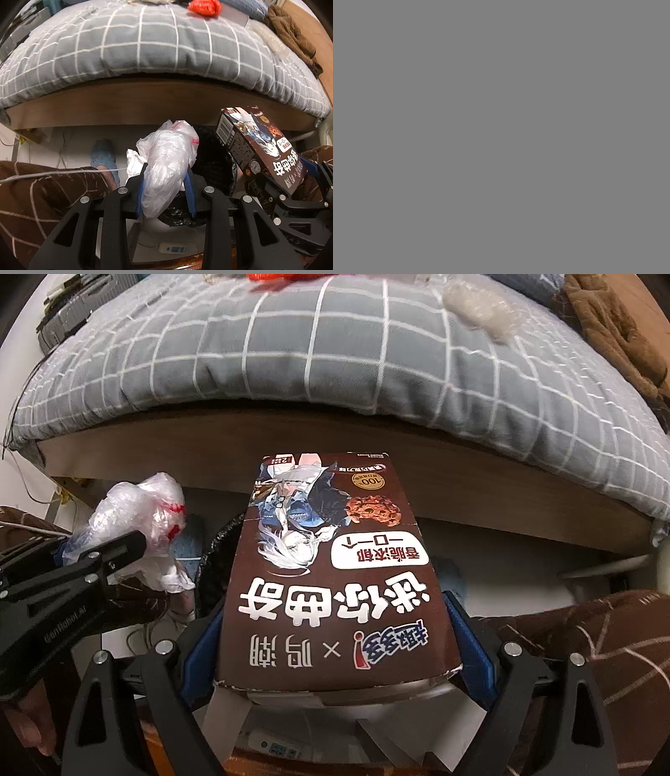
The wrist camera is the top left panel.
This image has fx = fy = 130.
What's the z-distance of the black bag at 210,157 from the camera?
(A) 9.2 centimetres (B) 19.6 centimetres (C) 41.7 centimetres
C
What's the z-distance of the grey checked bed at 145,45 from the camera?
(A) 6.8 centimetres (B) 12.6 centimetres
B
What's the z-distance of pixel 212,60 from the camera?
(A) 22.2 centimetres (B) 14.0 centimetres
B
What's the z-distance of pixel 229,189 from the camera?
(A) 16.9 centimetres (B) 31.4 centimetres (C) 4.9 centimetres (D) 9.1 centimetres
B
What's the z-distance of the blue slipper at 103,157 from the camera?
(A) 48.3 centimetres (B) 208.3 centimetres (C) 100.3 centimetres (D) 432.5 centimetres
A
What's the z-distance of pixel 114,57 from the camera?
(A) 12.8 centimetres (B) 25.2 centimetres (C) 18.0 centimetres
A
